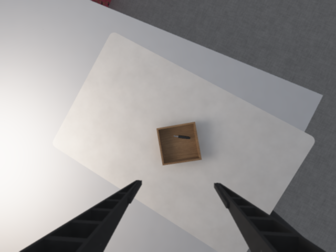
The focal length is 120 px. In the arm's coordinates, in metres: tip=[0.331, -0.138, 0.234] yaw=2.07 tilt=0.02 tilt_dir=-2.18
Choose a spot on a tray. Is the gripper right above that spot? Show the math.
Tray: pixel (178, 145)
Spot straight below the gripper: (178, 144)
Offset right in the picture ≈ 0.000 m
Offset up in the picture ≈ -0.004 m
Picture right, in the arm's axes = (cos(yaw), sin(yaw)) = (cos(2.07), sin(2.07)) = (-0.479, 0.878)
Picture up, in the arm's axes = (-sin(yaw), cos(yaw)) = (-0.878, -0.479)
Move = offset right × picture right + offset up × picture up = 0.000 × (-0.479, 0.878) + (-0.004) × (-0.878, -0.479) = (0.004, 0.002) m
New position = tip + move = (0.331, -0.138) + (0.004, 0.002) = (0.335, -0.136) m
Distance to move = √(0.004² + 0.002²) = 0.004 m
Lined up (within 0.02 m)? 0.004 < 0.02, so yes
